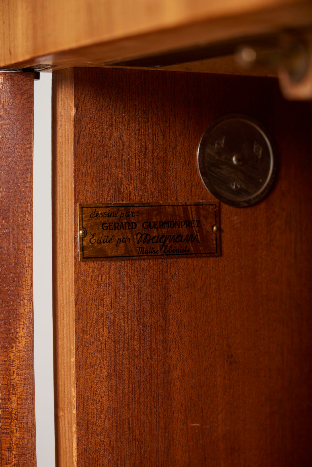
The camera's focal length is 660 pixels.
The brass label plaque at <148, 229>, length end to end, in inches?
about 2.1 inches
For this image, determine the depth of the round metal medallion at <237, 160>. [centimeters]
about 25.3 centimeters
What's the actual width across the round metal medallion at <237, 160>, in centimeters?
about 3.6 centimeters
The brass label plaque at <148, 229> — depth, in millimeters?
about 247 millimeters
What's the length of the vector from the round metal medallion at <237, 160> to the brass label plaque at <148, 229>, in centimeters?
about 4.4 centimeters
